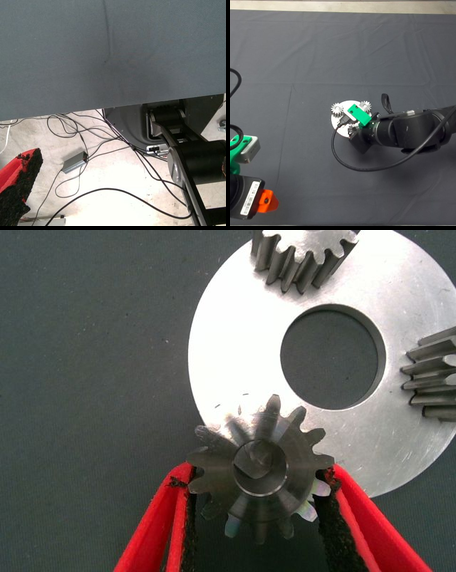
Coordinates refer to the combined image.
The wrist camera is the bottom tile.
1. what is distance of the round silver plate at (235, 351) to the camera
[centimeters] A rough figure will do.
13 cm
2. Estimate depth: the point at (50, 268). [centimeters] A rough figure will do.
14 cm
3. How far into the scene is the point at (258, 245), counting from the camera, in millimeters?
124 mm
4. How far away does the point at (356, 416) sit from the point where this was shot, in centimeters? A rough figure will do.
13 cm
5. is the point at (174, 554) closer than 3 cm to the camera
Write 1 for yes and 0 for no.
0
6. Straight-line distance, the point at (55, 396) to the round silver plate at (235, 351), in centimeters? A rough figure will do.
10 cm
